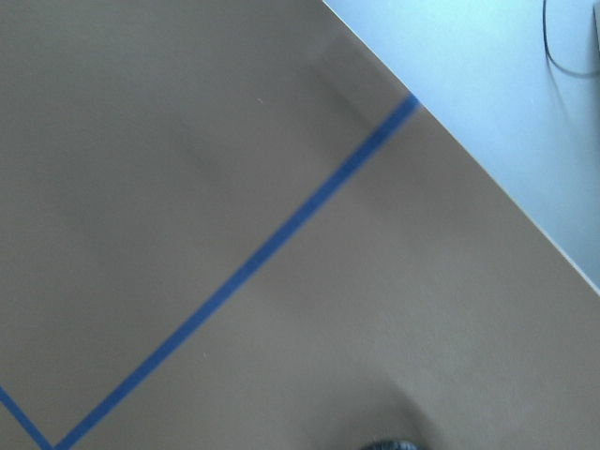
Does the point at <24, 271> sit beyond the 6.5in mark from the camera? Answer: yes
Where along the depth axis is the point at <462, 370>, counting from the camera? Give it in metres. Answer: 0.306
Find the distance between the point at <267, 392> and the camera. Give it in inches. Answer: 13.0
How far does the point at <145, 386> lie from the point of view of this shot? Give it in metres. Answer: 0.346
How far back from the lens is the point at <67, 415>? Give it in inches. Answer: 14.1
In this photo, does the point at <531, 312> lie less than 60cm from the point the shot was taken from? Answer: yes
